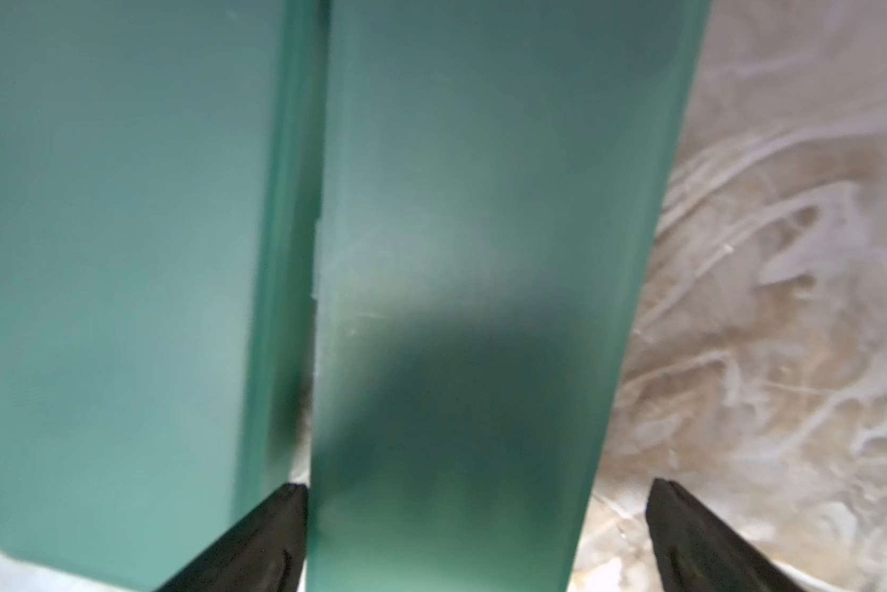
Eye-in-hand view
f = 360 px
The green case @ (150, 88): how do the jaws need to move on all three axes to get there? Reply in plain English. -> Relative to the gripper's fingertips, the green case @ (150, 88) is positioned 0.066 metres to the left, 0.090 metres up and 0.017 metres forward.
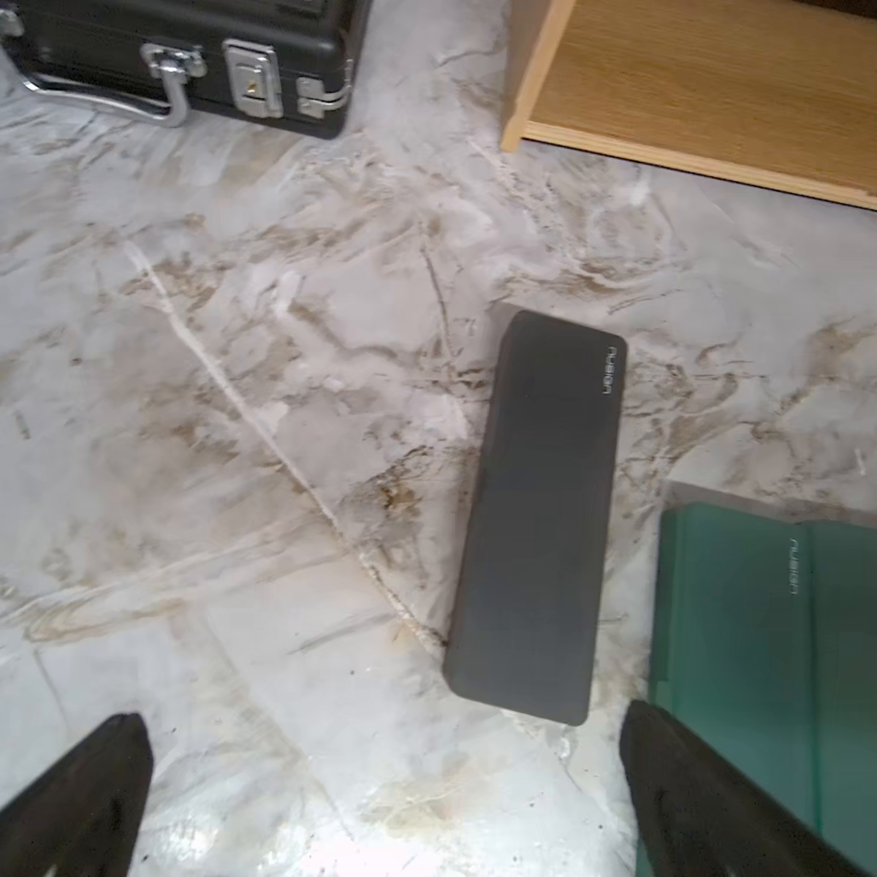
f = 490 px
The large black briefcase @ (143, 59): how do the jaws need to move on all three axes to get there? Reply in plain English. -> Relative to the gripper's fingertips, the large black briefcase @ (143, 59) is positioned 0.138 metres to the left, 0.150 metres up and 0.285 metres forward.
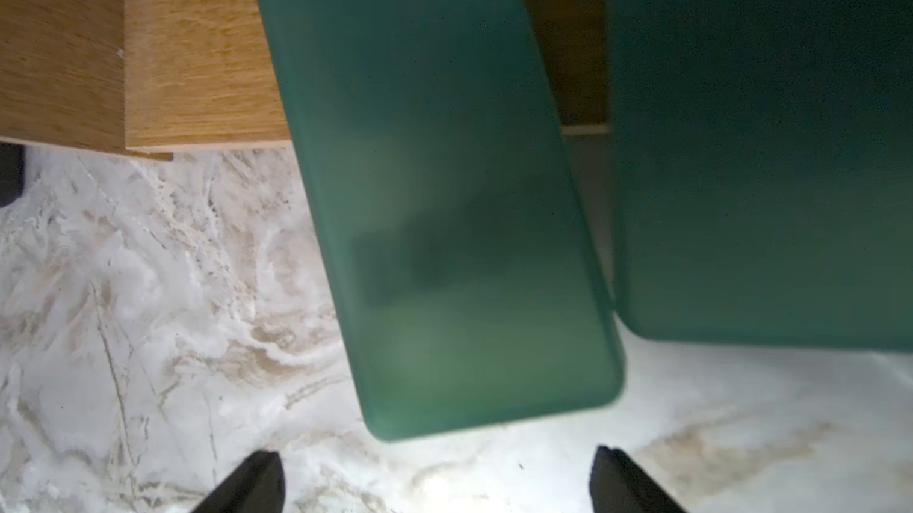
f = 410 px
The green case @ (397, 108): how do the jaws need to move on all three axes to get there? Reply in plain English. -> Relative to the gripper's fingertips, the green case @ (397, 108) is positioned 0.011 metres to the left, 0.070 metres up and 0.041 metres forward.
